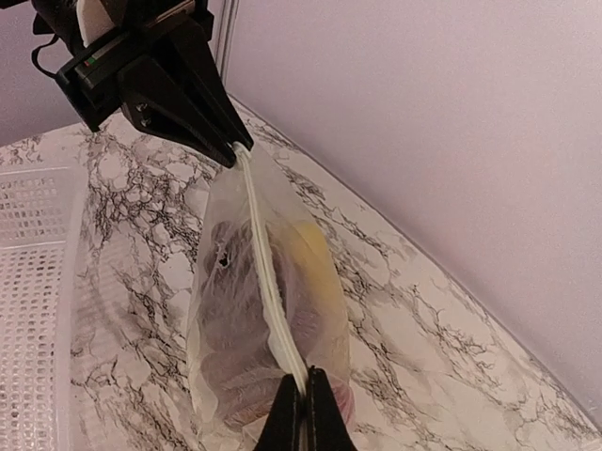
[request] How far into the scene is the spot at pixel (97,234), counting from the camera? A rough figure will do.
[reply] It's roughly 382 mm from the lens.
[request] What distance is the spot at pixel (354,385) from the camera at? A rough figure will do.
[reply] Around 319 mm.
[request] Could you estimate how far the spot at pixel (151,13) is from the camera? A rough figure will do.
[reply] Depth: 141 mm.
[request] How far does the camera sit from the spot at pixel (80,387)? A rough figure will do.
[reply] Around 243 mm.
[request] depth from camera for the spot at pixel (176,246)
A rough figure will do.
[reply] 402 mm or so.
